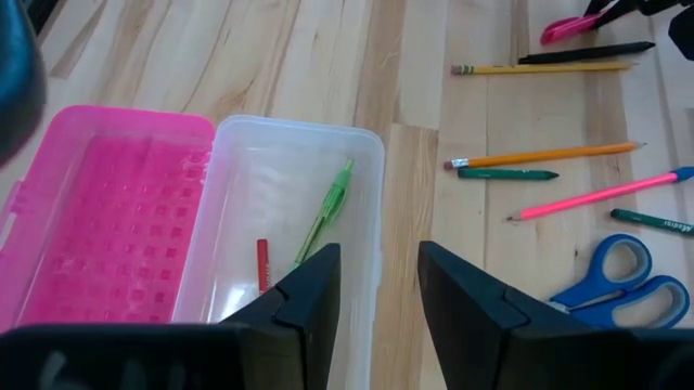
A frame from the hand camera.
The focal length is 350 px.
Starting at the pink pen @ [676, 177] and applying the offset to the green pen @ [333, 200] twice, on which side of the green pen @ [333, 200] do you land, right or left?
Options: right | left
-> left
To increase the gap between the green pen @ [333, 200] and the pink pen @ [676, 177] by moving only the green pen @ [333, 200], do I sweep it right or left in the image?
Options: left | right
-> left
